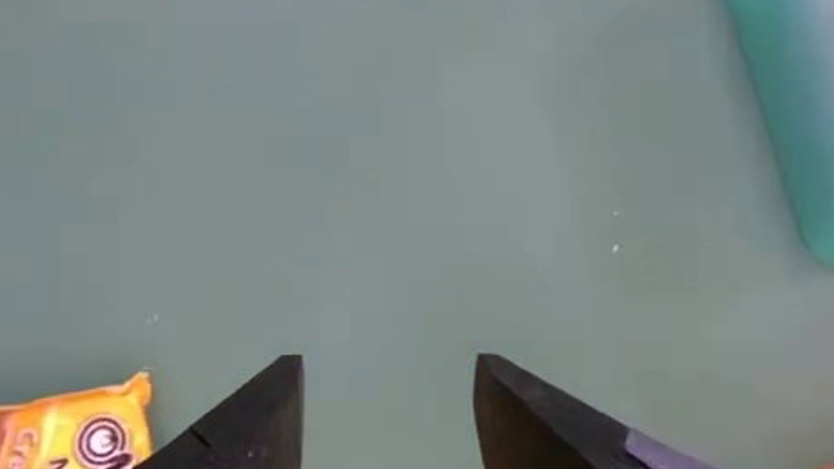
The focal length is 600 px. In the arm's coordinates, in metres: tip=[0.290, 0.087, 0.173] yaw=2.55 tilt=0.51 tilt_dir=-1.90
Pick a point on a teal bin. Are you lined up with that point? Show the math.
Teal bin: at (827, 118)
Spot straight below the gripper: (423, 378)
Gap right in the picture ~ 0.167 m
Gap up in the picture ~ 0.107 m
Picture right, in the arm's axes = (cos(yaw), sin(yaw)) = (cos(2.55), sin(2.55)) = (-0.830, 0.558)
Picture up, in the arm's axes = (-sin(yaw), cos(yaw)) = (-0.558, -0.830)
Move = gap right * picture right + gap up * picture up = 0.167 * (-0.830, 0.558) + 0.107 * (-0.558, -0.830) = (-0.198, 0.004) m
Target = tip + move = (0.290, 0.087) + (-0.198, 0.004) = (0.092, 0.091) m
Distance to move = sqrt((-0.198)**2 + 0.004**2) = 0.198 m
Lined up (within 0.02 m)? 0.198 >= 0.02, so no
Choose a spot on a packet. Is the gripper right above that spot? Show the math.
Packet: at (17, 455)
Spot straight below the gripper: (423, 378)
Gap right in the picture ~ -0.173 m
Gap up in the picture ~ -0.034 m
Picture right, in the arm's axes = (cos(yaw), sin(yaw)) = (cos(2.55), sin(2.55)) = (-0.830, 0.558)
Picture up, in the arm's axes = (-sin(yaw), cos(yaw)) = (-0.558, -0.830)
Move = gap right * picture right + gap up * picture up = -0.173 * (-0.830, 0.558) + (-0.034) * (-0.558, -0.830) = (0.163, -0.068) m
Target = tip + move = (0.290, 0.087) + (0.163, -0.068) = (0.453, 0.019) m
Distance to move = sqrt(0.163**2 + (-0.068)**2) = 0.177 m
Lined up (within 0.02 m)? 0.177 >= 0.02, so no
